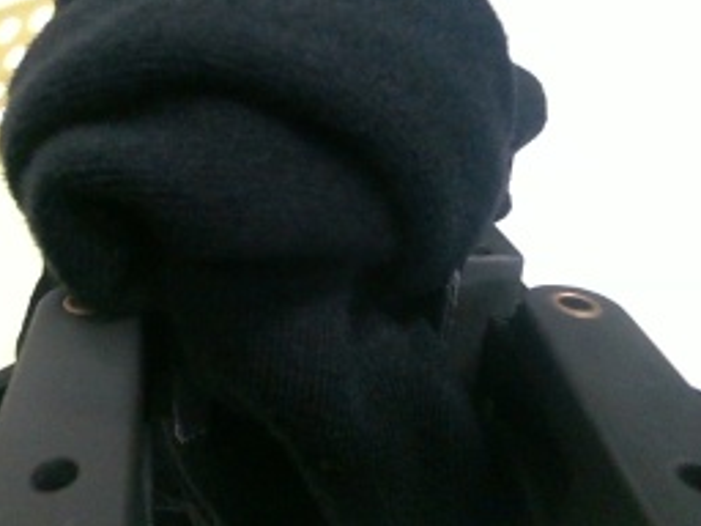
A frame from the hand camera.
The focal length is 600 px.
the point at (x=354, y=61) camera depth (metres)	0.067
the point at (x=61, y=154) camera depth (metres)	0.064
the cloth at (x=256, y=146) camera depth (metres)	0.065
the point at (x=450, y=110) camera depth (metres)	0.073
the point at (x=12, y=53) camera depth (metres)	0.250
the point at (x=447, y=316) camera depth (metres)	0.085
